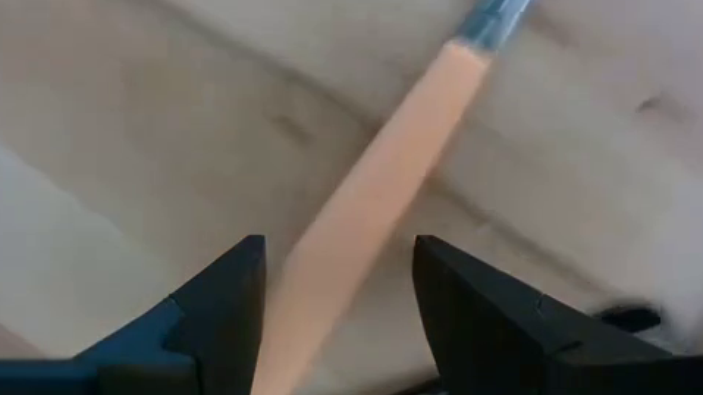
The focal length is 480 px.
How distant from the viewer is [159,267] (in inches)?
4.76

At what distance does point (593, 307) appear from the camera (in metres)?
0.120

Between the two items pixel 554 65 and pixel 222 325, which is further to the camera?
pixel 554 65

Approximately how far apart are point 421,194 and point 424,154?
1.5 cm

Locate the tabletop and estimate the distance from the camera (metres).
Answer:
[13, 151], 0.115 metres

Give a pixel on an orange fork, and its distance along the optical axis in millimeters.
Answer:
(385, 197), 102 millimeters

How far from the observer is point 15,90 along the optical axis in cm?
11.2

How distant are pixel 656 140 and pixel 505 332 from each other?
0.219ft

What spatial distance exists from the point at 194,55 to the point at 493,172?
0.075 m

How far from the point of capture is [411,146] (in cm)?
10.1

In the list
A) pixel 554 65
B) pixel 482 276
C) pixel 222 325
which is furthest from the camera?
pixel 554 65

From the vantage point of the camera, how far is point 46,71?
0.111 metres

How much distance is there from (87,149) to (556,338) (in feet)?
0.359

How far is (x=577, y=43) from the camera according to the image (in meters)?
0.107

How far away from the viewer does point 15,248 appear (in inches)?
4.76

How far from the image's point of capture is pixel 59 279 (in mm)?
122

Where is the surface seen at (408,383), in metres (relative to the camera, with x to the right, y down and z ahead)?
(0.014, 0.047, 0.126)

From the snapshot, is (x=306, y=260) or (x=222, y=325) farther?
(x=306, y=260)

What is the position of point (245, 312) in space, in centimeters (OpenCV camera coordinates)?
(-1.8, 1.9, 8.0)
